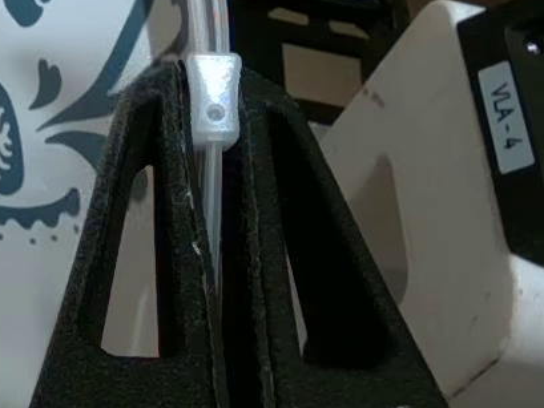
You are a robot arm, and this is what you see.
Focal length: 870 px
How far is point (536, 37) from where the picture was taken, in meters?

0.295 meters or so.

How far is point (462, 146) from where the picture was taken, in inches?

Its depth is about 11.3 inches.

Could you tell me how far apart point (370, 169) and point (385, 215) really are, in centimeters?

I'd say 1.9 centimeters.

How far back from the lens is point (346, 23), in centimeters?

63.3 centimeters.

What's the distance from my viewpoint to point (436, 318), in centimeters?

It's roughly 28.6 centimeters from the lens.

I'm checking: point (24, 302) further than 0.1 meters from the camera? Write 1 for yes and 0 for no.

1

